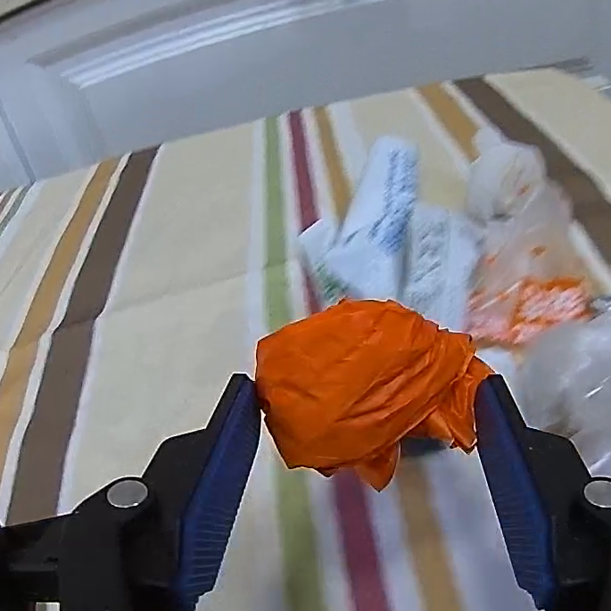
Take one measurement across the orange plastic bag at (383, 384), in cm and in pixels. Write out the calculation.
Physical size: about 4.8 cm
Edge pixels: (272, 435), (473, 344)
Size in the image = sqrt((473 - 272)^2 + (435 - 344)^2) = 221 px
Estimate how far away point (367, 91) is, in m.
0.584
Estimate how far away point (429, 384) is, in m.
0.110
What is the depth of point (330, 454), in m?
0.105
